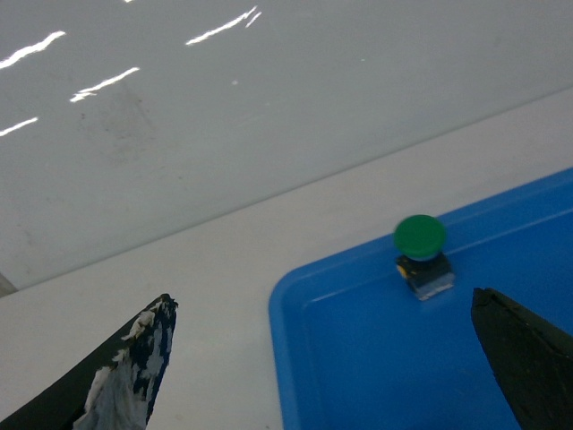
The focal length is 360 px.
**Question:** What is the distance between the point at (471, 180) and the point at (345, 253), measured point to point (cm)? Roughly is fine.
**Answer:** 16

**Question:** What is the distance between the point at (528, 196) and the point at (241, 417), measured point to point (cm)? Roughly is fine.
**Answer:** 31

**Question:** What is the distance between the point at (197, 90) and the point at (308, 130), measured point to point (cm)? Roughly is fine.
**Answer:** 14

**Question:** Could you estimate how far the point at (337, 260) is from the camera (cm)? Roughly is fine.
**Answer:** 33

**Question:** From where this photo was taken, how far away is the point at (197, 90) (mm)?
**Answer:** 416

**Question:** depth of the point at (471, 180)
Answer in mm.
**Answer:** 377

